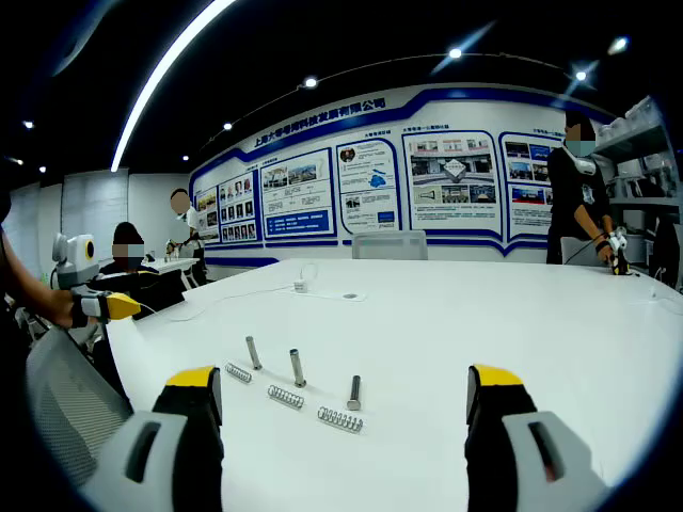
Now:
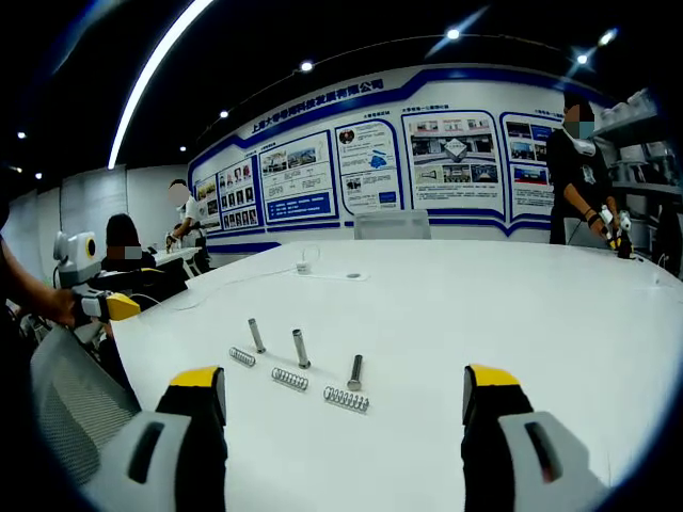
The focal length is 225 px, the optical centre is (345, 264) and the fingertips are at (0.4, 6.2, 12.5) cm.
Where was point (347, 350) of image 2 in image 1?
[344, 370]
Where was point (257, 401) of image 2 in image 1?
[253, 417]
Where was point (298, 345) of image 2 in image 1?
[295, 364]
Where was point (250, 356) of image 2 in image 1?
[246, 373]
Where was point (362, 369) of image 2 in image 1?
[360, 389]
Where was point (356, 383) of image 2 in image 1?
[356, 403]
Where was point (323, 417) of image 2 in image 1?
[319, 436]
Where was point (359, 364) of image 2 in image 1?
[358, 384]
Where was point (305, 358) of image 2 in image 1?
[301, 378]
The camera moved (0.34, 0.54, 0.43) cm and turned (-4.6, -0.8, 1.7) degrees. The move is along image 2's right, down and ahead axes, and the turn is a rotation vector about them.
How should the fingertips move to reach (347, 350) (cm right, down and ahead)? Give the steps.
Same point in image 1: (344, 370)
Lens distortion: small
Without the rotation = (344, 370) rotated by (4.6, 0.8, -1.7) degrees = (350, 349)
Shift in x = 350 - 347 = 3 px, too small to triangulate
Depth: about 31.8 cm
Right of the camera: about 0.2 cm
Down from the camera: about 12.8 cm
Offset = (right, down, depth) - fingertips = (0.2, 12.8, 31.8) - (0.4, 6.2, 12.5) = (-0.2, 6.6, 19.3) cm
Between the fingers? no
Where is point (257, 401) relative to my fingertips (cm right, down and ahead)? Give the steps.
Same point in image 1: (253, 417)
Lens distortion: too large to triangulate
Depth: about 22.0 cm
Right of the camera: about -10.6 cm
Down from the camera: about 16.6 cm
Offset = (right, down, depth) - fingertips = (-10.6, 16.6, 22.0) - (0.4, 6.2, 12.5) = (-11.0, 10.4, 9.5) cm
Between the fingers? no
